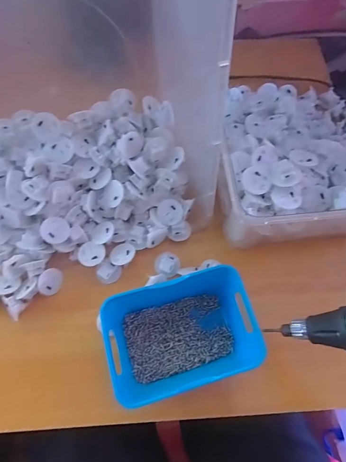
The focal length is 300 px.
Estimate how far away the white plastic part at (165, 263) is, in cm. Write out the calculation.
Edge pixels: (154, 264), (180, 264)
True span ≈ 3.3 cm
Span in pixels = 180 - 154 = 26 px
Distance from the camera = focal length · true span / span in pixels = 300 · 3.3 / 26 = 38.1 cm
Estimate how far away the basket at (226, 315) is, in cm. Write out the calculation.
Edge pixels: (106, 358), (254, 310)
True span ≈ 17.1 cm
Span in pixels = √((254 - 106)² + (358 - 310)²) = 156 px
Distance from the camera = focal length · true span / span in pixels = 300 · 17.1 / 156 = 32.9 cm
